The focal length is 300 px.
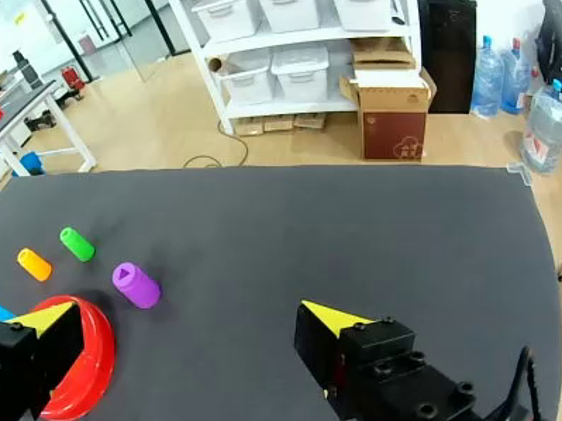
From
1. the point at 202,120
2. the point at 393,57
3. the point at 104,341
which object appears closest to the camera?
the point at 104,341

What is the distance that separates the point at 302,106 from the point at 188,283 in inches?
58.69

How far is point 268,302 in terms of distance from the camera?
0.294m

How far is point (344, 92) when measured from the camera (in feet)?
5.044

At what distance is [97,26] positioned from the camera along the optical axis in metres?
3.380

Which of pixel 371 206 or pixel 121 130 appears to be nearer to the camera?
pixel 371 206

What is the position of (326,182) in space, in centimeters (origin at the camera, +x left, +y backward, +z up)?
(-5.9, -38.3, 3.6)

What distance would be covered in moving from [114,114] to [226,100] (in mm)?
1496

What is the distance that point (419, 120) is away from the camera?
49.16 inches

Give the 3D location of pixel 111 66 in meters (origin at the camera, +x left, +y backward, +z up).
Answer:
(2.533, -3.752, 2.322)

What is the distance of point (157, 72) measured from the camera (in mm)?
3042

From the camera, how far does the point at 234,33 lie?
136.3cm

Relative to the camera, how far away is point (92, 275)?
345mm

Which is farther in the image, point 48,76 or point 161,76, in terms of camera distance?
point 48,76

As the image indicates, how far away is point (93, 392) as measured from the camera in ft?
0.731

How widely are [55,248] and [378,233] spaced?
486mm

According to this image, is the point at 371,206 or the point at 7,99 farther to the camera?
the point at 7,99

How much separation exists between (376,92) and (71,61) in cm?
513.8

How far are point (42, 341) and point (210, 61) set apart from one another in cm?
172.5

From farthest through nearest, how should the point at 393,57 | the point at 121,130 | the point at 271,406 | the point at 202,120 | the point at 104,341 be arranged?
1. the point at 121,130
2. the point at 202,120
3. the point at 393,57
4. the point at 104,341
5. the point at 271,406

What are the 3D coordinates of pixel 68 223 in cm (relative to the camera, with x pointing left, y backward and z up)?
(36.7, -42.4, -2.5)

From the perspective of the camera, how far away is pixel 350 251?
315mm

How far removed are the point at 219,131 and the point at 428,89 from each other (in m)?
1.337
